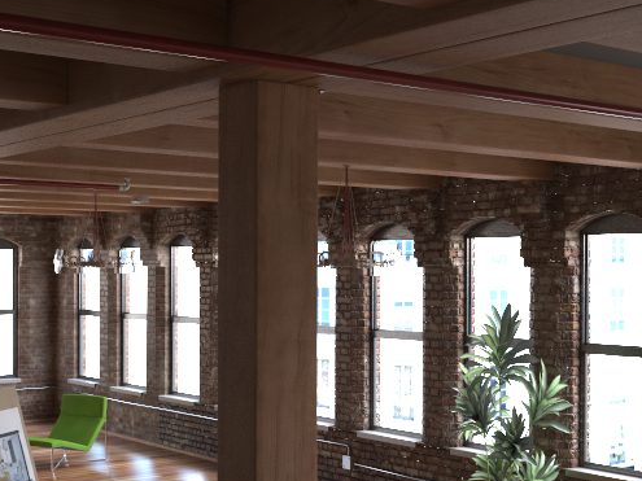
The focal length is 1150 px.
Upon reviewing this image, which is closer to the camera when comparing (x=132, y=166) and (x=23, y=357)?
(x=132, y=166)

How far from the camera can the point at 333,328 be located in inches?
493

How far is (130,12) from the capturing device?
13.7 ft

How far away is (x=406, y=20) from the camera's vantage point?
3541mm

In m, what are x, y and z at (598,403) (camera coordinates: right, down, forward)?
(2.32, 1.37, 9.41)

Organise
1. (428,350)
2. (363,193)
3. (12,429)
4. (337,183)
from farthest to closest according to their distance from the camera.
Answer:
(363,193), (428,350), (337,183), (12,429)

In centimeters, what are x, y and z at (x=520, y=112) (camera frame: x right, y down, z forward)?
(97, -63, 555)

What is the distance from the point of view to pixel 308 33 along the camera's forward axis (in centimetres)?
398

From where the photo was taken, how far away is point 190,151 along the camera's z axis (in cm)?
765

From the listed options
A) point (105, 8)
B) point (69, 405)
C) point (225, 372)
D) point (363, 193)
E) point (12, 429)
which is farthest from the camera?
point (69, 405)

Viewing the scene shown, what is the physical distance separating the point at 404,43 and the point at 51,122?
2730 mm

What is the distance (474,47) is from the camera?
3.77m

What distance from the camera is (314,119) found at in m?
4.64

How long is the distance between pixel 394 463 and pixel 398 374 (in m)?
0.90

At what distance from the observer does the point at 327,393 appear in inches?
497

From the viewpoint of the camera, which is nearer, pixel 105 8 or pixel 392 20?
pixel 392 20

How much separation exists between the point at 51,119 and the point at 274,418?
85.7 inches

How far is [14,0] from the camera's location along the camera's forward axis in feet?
13.0

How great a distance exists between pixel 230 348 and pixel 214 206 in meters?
9.75

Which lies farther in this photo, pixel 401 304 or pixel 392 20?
pixel 401 304

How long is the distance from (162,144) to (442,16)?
435 centimetres

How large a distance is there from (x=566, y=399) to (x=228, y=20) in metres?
6.08

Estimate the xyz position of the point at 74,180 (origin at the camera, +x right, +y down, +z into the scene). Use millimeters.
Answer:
(-2135, -516, 10324)
